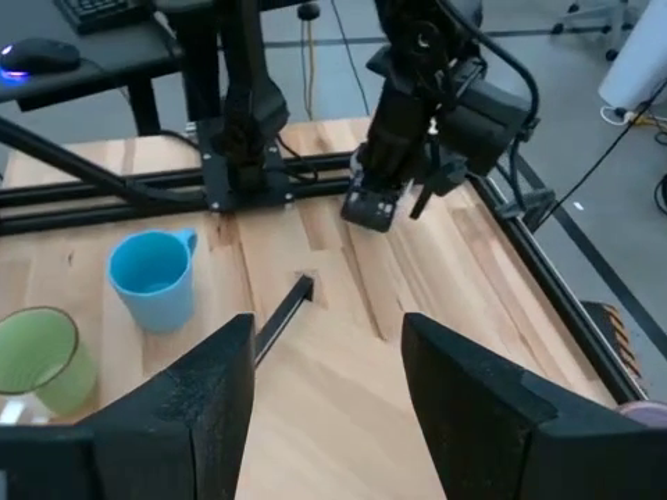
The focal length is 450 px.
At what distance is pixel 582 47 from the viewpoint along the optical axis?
3.09m

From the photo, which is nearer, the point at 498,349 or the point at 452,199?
the point at 498,349

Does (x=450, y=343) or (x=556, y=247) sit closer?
(x=450, y=343)

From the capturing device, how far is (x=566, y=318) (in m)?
0.61

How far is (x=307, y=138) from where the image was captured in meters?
0.78

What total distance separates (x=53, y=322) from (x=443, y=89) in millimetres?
419

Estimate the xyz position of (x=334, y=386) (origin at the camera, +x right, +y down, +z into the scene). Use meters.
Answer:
(0.000, 0.110, 0.362)

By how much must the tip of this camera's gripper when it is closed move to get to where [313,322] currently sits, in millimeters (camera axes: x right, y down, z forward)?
(-18, 44, 285)

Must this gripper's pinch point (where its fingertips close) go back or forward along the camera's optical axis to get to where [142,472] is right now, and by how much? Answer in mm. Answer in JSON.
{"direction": "back", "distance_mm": 67}

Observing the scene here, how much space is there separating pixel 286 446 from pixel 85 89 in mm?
728

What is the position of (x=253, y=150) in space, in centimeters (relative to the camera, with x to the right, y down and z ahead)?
(-10.7, -13.2, 59.1)

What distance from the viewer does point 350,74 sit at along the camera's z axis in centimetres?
240.2

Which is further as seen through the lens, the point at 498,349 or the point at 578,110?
the point at 578,110

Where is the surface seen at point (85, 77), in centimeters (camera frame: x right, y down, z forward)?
(-42.9, -30.0, 74.0)

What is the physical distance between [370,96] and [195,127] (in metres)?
1.70

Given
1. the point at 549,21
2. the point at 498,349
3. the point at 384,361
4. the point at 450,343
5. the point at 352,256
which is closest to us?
the point at 450,343

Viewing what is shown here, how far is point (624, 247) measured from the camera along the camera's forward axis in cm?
196.7

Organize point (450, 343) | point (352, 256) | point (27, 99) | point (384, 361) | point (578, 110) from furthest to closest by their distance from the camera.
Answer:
point (578, 110)
point (27, 99)
point (352, 256)
point (384, 361)
point (450, 343)

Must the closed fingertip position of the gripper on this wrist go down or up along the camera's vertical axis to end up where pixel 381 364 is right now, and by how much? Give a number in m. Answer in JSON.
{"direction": "down", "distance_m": 0.076}

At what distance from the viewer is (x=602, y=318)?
5.542 feet

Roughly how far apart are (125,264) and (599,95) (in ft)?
9.82

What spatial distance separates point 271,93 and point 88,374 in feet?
1.25

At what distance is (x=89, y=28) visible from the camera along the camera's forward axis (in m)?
0.82

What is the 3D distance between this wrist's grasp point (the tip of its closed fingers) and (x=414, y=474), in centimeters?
27.0

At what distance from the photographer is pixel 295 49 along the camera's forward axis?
97.17 inches

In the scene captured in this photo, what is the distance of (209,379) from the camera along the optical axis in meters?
0.07

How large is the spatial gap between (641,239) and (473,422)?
230.8 centimetres
